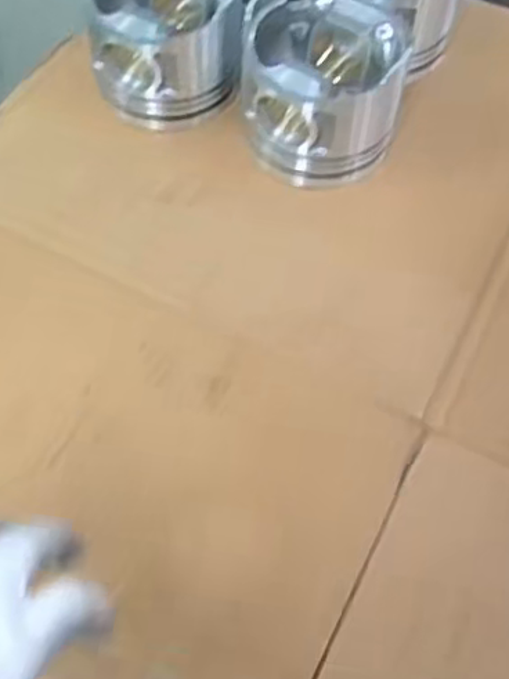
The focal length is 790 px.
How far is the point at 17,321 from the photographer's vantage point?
522 mm

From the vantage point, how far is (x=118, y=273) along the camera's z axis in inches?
21.25

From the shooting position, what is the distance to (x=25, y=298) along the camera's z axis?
1.735 ft

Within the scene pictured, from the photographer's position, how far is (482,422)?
488 mm

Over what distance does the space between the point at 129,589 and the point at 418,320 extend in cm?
23.9

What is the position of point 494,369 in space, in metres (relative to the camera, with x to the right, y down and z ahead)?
(0.149, 0.019, 0.500)

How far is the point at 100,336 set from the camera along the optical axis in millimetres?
519

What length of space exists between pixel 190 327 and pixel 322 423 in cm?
10.6

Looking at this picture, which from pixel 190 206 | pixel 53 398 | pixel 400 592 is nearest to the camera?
pixel 400 592

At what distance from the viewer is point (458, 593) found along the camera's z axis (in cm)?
44.6

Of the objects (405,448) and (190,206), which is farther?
(190,206)

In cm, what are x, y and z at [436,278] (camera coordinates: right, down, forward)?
(12.0, -4.0, 52.4)

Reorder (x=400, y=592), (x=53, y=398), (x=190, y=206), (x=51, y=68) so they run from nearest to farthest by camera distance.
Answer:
1. (x=400, y=592)
2. (x=53, y=398)
3. (x=190, y=206)
4. (x=51, y=68)

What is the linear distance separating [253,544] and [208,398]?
0.092m

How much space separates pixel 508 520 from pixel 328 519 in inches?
4.00

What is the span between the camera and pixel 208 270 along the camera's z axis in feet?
1.761

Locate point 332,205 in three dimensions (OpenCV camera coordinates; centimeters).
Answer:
(5.5, -9.4, 55.4)

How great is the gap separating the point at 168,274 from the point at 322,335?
11.5 cm

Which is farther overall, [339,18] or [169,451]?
[339,18]

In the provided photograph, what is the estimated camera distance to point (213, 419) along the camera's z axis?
0.493 meters

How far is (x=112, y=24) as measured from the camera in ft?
1.756

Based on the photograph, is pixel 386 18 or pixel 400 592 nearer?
pixel 400 592

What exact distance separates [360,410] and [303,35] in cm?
27.1
